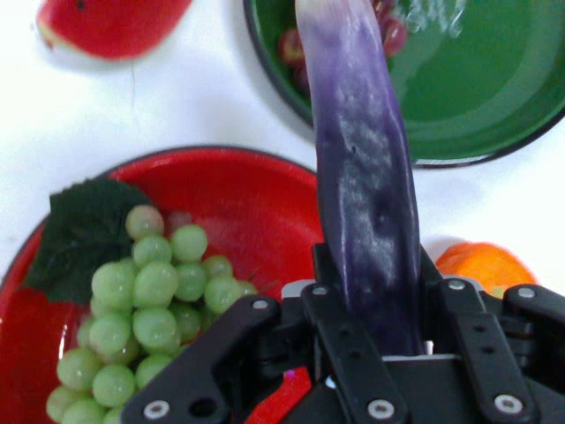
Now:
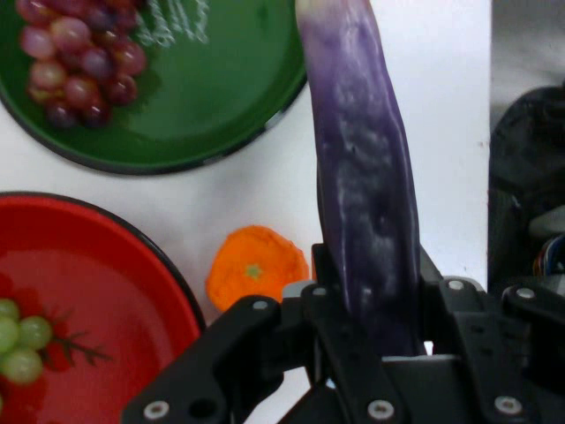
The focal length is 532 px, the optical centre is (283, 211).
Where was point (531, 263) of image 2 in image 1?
out of view
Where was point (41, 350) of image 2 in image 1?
hidden
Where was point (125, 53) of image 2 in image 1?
[393, 33]
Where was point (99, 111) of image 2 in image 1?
hidden
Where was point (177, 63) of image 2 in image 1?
[425, 52]
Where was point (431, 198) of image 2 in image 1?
out of view
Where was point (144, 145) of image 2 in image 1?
hidden
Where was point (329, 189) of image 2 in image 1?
moved
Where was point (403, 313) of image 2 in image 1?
moved
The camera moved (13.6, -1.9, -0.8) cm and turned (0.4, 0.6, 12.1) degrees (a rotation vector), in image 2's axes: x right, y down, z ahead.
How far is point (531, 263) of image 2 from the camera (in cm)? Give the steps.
In image 1: out of view, so can't triangulate
Depth by eye ≈ 71.7 cm
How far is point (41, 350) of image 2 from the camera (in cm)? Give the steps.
In image 1: hidden, so can't triangulate
Depth by eye ≈ 33.0 cm
